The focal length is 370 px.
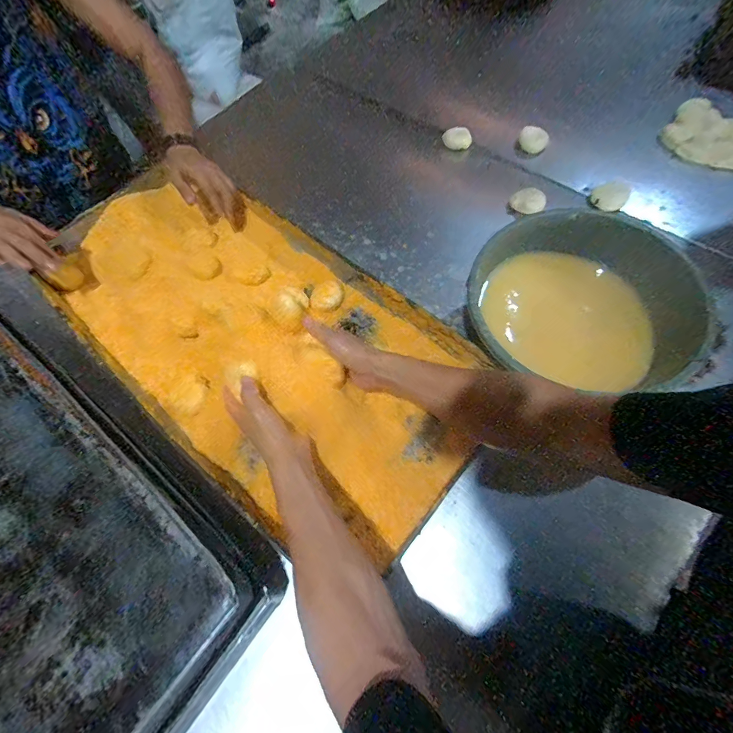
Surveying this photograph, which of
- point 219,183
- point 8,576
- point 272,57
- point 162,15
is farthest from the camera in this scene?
point 272,57

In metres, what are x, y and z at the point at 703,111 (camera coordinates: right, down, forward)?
(0.698, -0.528, 0.773)

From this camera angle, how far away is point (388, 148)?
81.3cm

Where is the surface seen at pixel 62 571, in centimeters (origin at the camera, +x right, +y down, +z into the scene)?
(-36.5, 24.6, 44.8)

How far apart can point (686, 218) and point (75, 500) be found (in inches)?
43.49

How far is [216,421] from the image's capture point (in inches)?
21.58

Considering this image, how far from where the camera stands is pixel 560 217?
57.8 centimetres

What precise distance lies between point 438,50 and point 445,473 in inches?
36.68

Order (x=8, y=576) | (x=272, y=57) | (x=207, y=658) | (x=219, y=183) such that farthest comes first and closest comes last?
1. (x=272, y=57)
2. (x=219, y=183)
3. (x=8, y=576)
4. (x=207, y=658)

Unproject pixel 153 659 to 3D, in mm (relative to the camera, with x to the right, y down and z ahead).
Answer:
(-228, 313, 399)

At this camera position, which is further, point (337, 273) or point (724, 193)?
point (724, 193)

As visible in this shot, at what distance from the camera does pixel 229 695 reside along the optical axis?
446 millimetres

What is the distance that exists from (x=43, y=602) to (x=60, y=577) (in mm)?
28

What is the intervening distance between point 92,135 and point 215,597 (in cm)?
80.9

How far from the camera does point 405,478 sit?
0.52 metres

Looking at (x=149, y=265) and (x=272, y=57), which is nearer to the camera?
(x=149, y=265)

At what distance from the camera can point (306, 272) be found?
67.7 cm

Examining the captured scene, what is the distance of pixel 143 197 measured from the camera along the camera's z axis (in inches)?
28.04

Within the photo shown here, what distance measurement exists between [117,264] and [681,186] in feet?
3.73

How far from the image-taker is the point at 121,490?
0.48 metres

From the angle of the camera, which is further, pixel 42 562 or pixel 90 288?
pixel 90 288

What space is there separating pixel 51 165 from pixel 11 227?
204mm

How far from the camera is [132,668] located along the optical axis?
396 millimetres
